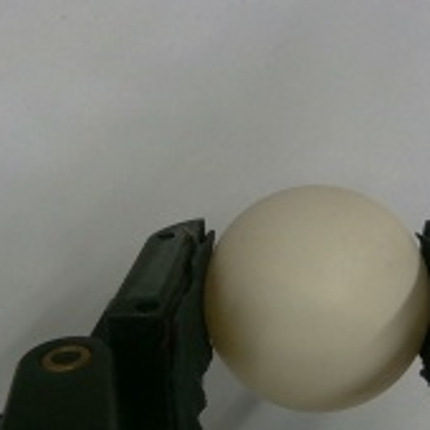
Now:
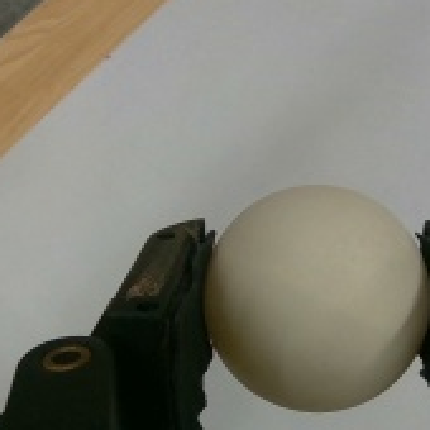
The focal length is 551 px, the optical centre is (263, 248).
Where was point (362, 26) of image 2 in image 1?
[196, 103]
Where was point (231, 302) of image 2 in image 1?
moved
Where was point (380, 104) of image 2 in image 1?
hidden
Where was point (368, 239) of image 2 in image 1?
moved
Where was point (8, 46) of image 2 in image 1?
out of view
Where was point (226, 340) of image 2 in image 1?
on the gripper
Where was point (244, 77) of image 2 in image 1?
out of view
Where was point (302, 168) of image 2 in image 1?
out of view
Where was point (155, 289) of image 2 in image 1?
on the gripper
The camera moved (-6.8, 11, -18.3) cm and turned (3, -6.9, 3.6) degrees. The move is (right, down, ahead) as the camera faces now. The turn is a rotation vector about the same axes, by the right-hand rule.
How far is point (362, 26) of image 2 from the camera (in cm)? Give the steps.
Match in image 1: (196, 103)
Lens distortion: small
Without the rotation = (196, 103) rotated by (-3, 6.9, -3.6) degrees = (255, 137)
Disparity in y = 137 − 26 = 111 px
Pixels from centre = 137 − 248 = -111 px
Depth = (focal length × move down − pixels from centre × move ahead) ÷ disparity = (551 × 11 − (-111) × (-18.3)) ÷ 111 = (6061 − 2031.3) ÷ 111 = 4029.7 ÷ 111 = 36.3 cm
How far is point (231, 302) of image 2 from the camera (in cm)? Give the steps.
Match in image 1: it moved, so can't triangulate
Depth by eye ≈ 9.2 cm
